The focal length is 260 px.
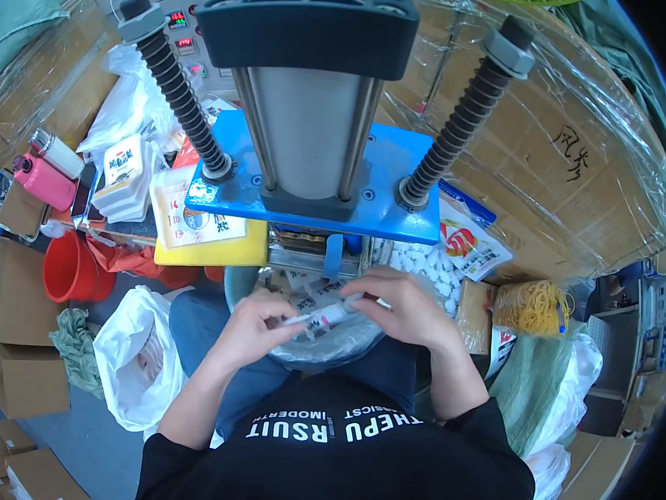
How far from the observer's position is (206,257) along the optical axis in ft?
1.319

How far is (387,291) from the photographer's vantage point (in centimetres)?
26.4

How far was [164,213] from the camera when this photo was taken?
0.383m

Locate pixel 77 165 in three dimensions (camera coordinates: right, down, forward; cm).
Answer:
(-69.1, -23.6, 42.2)

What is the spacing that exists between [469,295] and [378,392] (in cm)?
24.3

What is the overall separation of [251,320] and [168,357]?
1.553ft

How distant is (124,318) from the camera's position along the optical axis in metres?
0.580

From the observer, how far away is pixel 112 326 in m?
0.554

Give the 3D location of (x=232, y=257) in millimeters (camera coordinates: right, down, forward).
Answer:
(-165, 13, 409)

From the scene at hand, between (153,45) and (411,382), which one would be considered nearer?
(153,45)

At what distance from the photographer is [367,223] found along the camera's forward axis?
0.215 m

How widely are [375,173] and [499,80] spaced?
14.9cm

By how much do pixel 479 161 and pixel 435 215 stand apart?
10.5cm

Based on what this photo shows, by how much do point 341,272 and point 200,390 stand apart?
0.294 metres

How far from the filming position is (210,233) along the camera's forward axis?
0.404m

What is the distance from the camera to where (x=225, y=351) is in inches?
10.46

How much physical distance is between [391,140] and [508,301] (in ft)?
1.027

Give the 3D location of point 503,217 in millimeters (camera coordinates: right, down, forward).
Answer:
(227, -40, 288)

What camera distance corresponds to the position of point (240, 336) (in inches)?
10.61
